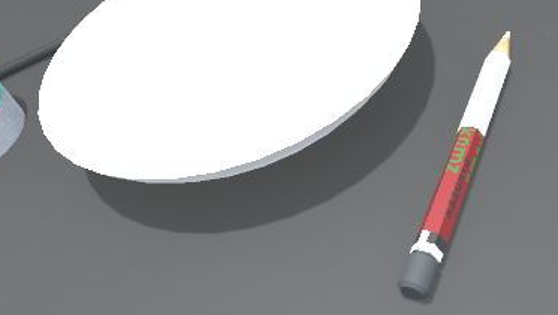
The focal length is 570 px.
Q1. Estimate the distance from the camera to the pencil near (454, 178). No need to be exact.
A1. 15 centimetres.

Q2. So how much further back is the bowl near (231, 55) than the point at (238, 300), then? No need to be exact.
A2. 7 centimetres.

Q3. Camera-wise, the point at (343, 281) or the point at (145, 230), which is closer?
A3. The point at (343, 281).

